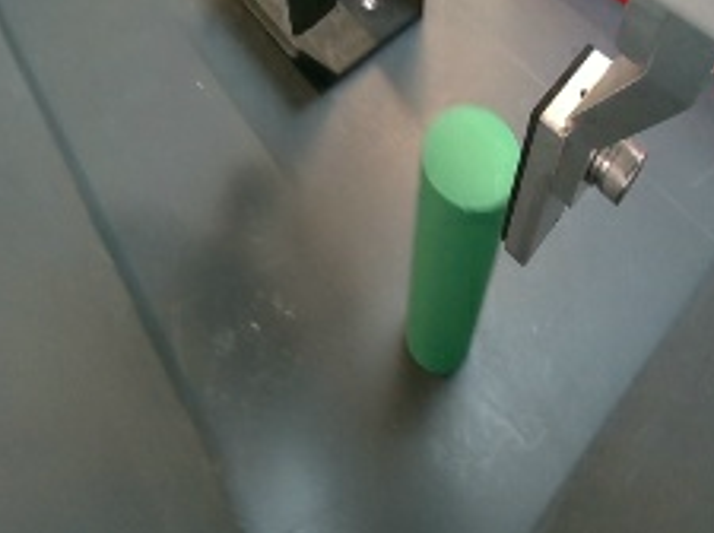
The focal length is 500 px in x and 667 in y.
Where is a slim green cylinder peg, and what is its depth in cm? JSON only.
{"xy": [471, 157], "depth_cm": 15.8}
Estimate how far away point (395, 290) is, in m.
0.25
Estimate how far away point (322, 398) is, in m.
0.22
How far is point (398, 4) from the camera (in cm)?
33.8
